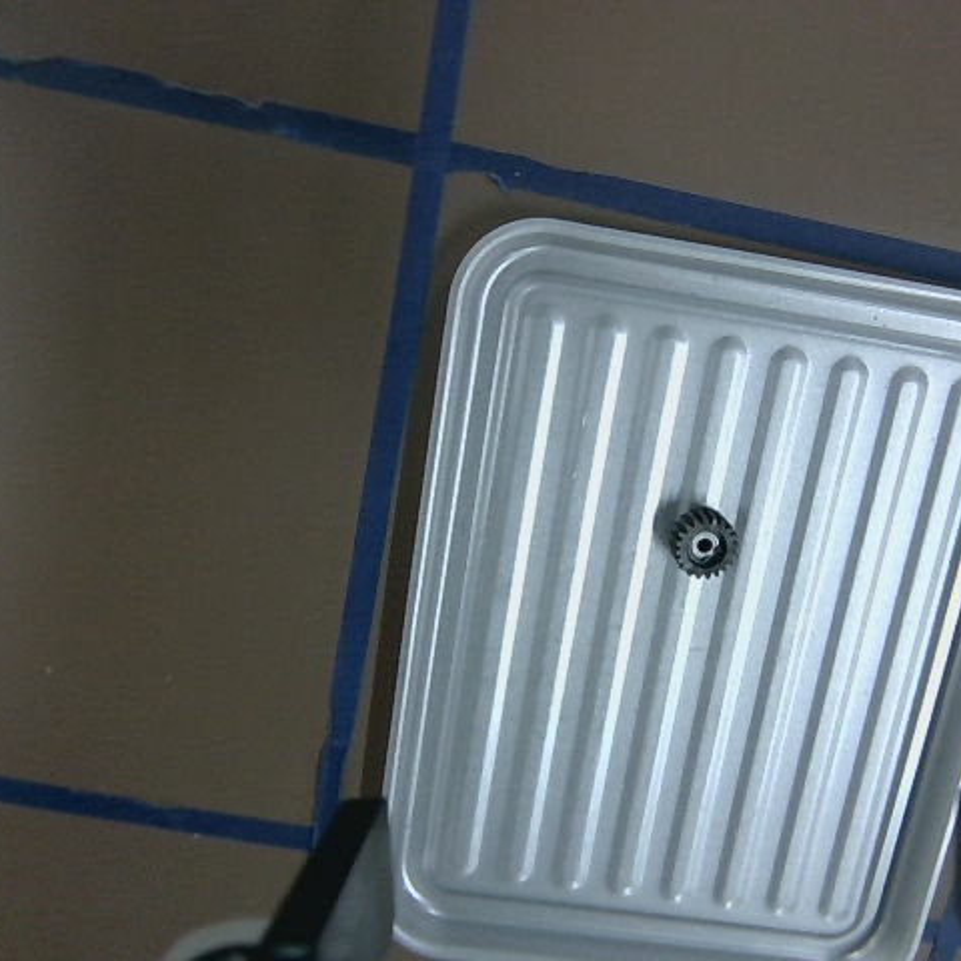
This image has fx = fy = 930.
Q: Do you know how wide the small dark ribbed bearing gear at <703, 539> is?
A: ~0.023 m
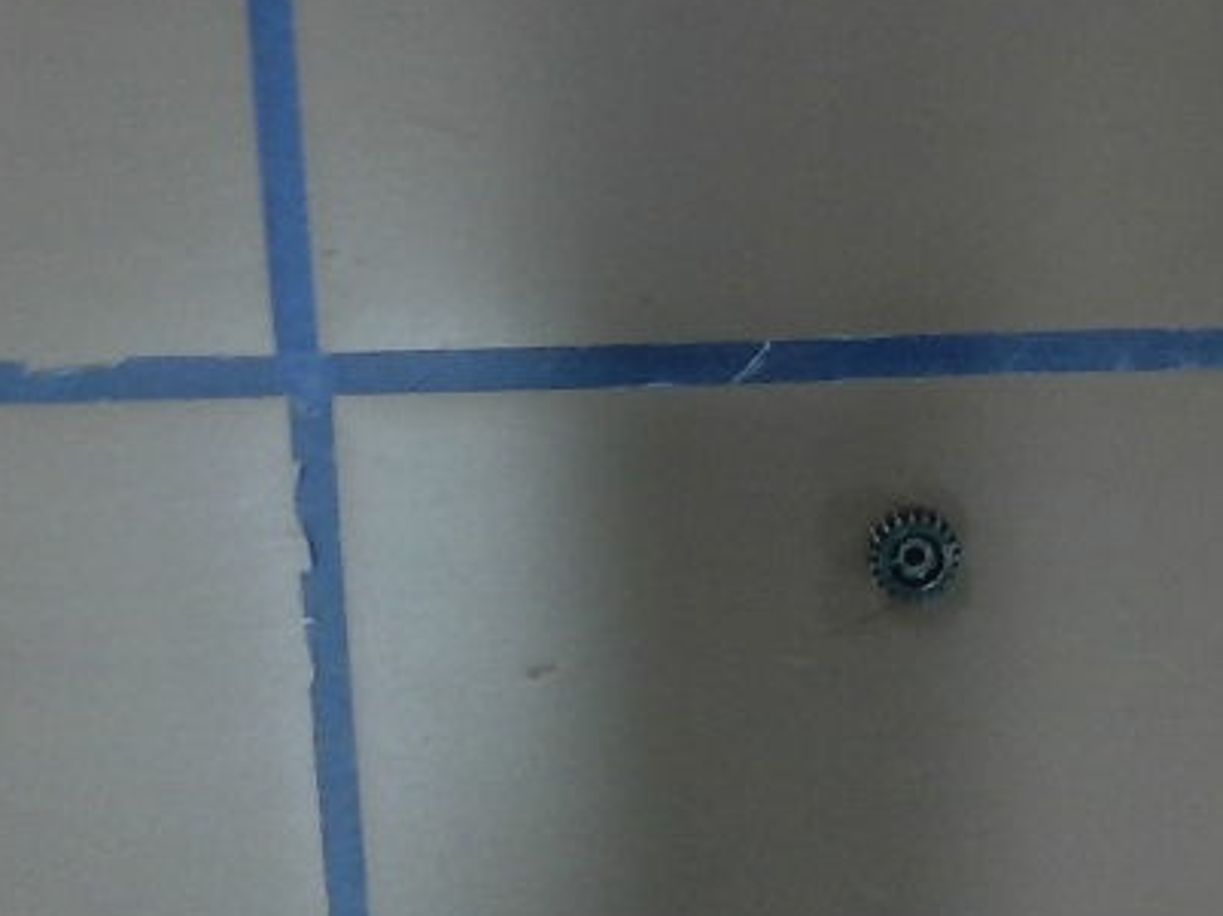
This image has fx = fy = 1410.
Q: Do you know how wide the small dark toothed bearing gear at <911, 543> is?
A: ~0.021 m
